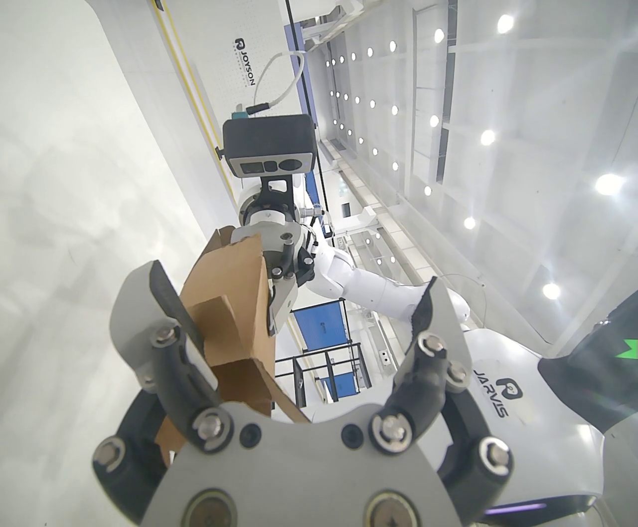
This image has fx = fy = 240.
Please tell me the depth of the spot at pixel (351, 227) as seen from the camera. (in mm)
6585 millimeters

how far apart the spot at pixel (351, 227) and the spot at pixel (257, 333)
(in mm)
6673 millimeters

which is deeper the spot at pixel (528, 407) or the spot at pixel (176, 302)
the spot at pixel (528, 407)

